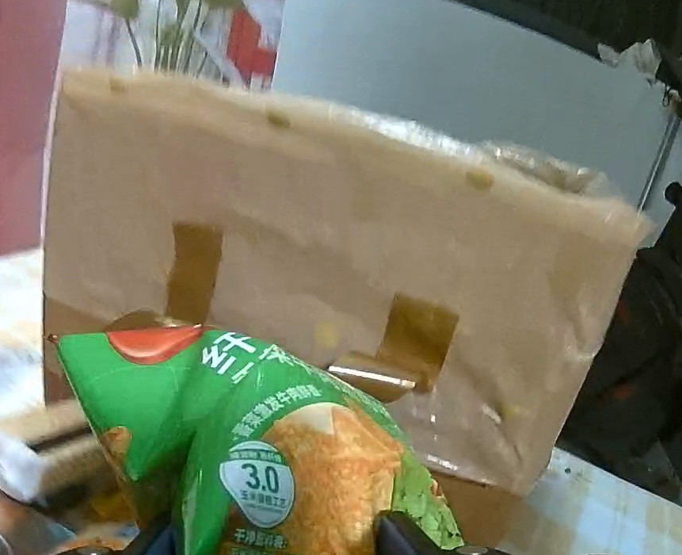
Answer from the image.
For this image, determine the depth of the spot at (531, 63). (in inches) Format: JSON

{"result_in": 52.8}

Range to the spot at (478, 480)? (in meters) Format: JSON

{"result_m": 0.249}

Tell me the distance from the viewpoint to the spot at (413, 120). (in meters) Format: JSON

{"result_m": 1.298}

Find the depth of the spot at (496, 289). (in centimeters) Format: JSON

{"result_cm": 22.8}

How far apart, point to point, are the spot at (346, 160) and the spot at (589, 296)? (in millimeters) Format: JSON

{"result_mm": 109}

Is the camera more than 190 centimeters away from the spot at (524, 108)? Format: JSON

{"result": false}

